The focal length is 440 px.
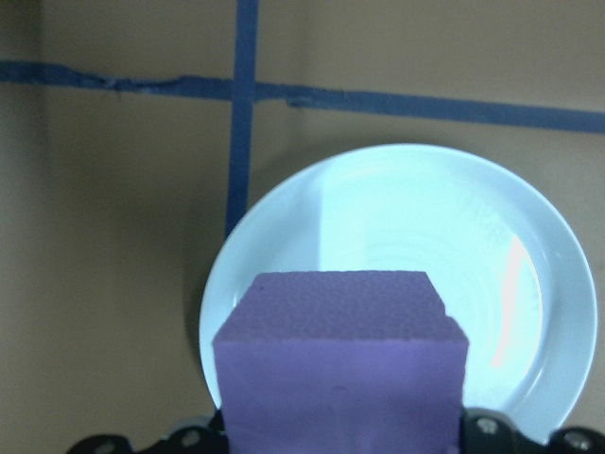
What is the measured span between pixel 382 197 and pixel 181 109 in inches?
4.12

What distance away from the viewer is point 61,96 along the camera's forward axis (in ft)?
0.679

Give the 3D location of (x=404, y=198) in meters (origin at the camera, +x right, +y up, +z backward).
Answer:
(0.047, 0.014, -0.211)

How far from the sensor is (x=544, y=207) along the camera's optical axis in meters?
0.204

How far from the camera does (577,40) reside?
7.89 inches

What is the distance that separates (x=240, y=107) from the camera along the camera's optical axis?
0.207 m

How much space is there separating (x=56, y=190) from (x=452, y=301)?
20.6 centimetres

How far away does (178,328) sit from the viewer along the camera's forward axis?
9.07 inches

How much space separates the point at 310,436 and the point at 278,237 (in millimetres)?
110

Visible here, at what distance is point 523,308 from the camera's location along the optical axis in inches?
8.72

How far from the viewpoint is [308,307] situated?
129mm

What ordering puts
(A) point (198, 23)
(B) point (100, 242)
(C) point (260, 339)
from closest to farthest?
(C) point (260, 339)
(A) point (198, 23)
(B) point (100, 242)

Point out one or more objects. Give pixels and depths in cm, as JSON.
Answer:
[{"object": "purple block", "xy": [341, 365], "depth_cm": 11.3}, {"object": "pale blue plate", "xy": [491, 255], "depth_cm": 21.6}]

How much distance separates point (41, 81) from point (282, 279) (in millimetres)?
156

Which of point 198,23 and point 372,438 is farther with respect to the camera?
point 198,23

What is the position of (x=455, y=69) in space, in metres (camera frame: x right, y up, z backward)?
(0.069, 0.073, -0.204)

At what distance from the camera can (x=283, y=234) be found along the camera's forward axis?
8.48 inches

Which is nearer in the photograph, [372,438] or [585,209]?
[372,438]
